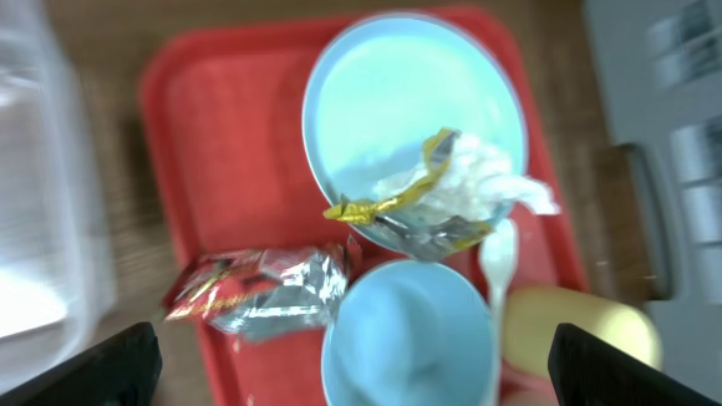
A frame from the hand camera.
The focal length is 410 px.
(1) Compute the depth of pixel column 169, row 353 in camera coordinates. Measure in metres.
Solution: ~0.251 m
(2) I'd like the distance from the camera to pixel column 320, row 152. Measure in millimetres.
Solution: ~287 mm
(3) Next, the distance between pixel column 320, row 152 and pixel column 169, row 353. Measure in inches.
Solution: ~6.4 in
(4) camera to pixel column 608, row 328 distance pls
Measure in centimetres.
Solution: ~25.5 cm
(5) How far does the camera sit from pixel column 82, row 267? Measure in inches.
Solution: ~9.4 in
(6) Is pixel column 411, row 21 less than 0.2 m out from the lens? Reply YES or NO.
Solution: NO
